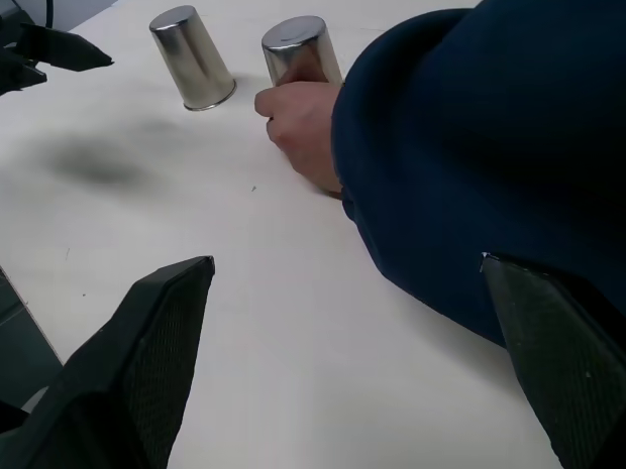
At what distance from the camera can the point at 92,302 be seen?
26.6cm

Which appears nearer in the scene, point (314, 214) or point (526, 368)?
point (526, 368)

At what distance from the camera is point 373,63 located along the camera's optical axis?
153mm

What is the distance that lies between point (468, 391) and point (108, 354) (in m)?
0.16

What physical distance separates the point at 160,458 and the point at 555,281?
0.256ft

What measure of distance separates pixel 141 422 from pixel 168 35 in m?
0.35

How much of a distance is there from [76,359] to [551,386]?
0.08 metres

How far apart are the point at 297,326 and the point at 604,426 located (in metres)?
0.17

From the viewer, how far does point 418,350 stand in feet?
0.63

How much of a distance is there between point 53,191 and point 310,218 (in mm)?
253

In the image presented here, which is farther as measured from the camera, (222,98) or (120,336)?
(222,98)

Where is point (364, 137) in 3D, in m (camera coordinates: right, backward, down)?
(0.019, -0.146, -0.036)

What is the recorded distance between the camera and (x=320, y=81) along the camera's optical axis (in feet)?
0.91

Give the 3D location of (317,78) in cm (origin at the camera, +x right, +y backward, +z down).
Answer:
(0.3, -27.6, -10.9)

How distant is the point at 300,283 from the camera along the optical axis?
0.23 metres

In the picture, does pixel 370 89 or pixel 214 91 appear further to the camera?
pixel 214 91

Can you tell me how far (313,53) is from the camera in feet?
0.87

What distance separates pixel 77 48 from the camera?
302mm

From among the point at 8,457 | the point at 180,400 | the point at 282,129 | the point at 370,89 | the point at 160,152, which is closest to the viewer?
the point at 8,457

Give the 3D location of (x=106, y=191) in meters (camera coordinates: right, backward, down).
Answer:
(-0.178, -0.339, -0.037)

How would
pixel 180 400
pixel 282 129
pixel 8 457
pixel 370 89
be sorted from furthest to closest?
1. pixel 282 129
2. pixel 370 89
3. pixel 180 400
4. pixel 8 457

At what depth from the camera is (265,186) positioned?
296 mm

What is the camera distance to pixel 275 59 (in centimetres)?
26.8
